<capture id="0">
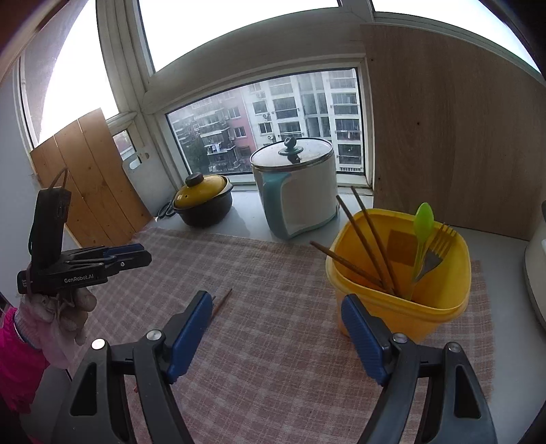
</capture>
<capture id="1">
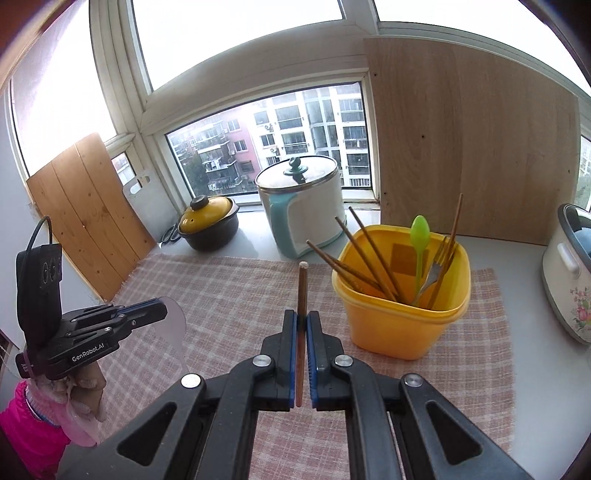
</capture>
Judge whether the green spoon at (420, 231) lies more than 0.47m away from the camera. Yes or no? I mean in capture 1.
No

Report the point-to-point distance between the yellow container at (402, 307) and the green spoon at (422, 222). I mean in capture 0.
0.106m

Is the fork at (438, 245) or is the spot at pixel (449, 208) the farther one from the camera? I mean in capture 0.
The spot at pixel (449, 208)

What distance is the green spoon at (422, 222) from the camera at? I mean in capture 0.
0.185m

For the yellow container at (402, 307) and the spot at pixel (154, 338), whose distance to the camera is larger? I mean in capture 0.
The yellow container at (402, 307)

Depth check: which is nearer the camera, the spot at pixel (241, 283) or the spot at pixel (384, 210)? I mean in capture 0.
The spot at pixel (384, 210)

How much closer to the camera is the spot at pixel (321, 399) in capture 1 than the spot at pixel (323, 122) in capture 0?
0.412m

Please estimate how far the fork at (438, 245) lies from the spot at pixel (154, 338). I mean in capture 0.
0.263m

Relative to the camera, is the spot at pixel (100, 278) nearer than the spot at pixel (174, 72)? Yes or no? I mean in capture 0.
Yes

